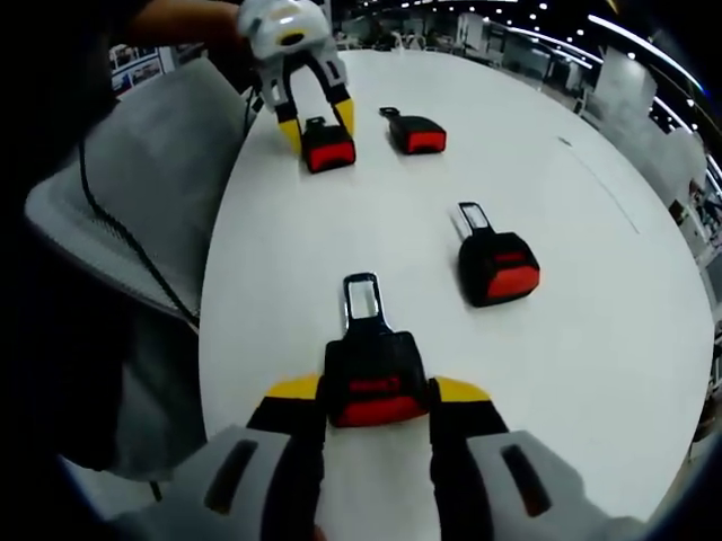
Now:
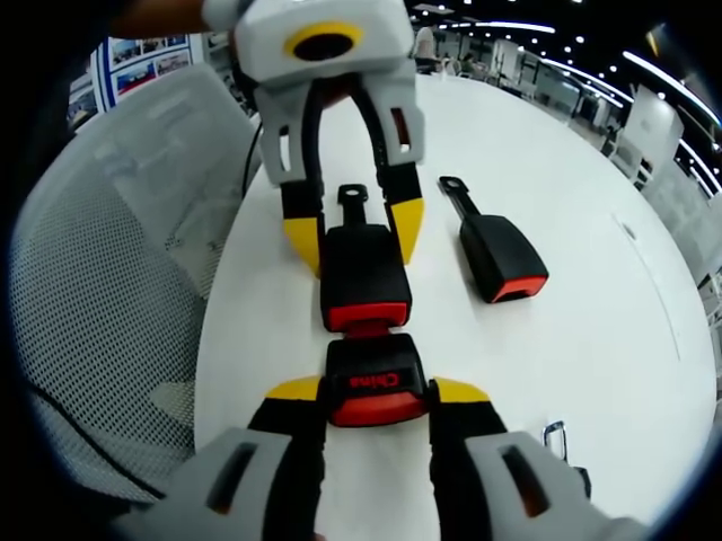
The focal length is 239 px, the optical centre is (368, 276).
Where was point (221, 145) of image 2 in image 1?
[223, 112]
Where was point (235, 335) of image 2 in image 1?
[247, 191]
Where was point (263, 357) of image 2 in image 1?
[266, 194]
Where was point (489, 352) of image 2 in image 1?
[410, 175]
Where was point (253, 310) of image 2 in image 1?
[259, 178]
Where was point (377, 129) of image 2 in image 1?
[321, 73]
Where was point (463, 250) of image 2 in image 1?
[392, 137]
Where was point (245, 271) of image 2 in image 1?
[252, 165]
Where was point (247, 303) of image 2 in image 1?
[255, 177]
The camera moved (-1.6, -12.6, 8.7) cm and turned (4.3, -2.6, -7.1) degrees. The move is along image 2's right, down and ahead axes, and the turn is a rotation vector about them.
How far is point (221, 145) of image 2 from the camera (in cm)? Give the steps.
Same point in image 1: (223, 112)
Lens distortion: too large to triangulate
Depth ≈ 23.1 cm
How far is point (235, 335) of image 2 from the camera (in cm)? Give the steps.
Same point in image 1: (247, 191)
Lens distortion: too large to triangulate
Depth ≈ 13.9 cm
